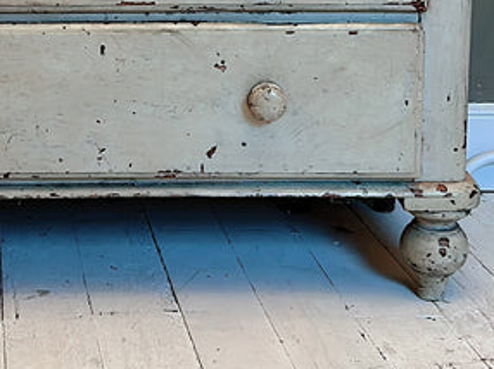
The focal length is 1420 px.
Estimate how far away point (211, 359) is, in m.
1.82
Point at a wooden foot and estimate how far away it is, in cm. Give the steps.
Pixel: (436, 235)
Edges: (424, 297), (448, 185)
Apparent span = √((448 - 424)² + (297 - 185)²) = 115 px
Actual span ≈ 15.9 cm
Depth = focal length × actual span / apparent span = 1420 × 15.9 / 115 = 196.3 cm
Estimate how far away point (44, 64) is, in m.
1.90
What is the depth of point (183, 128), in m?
1.92
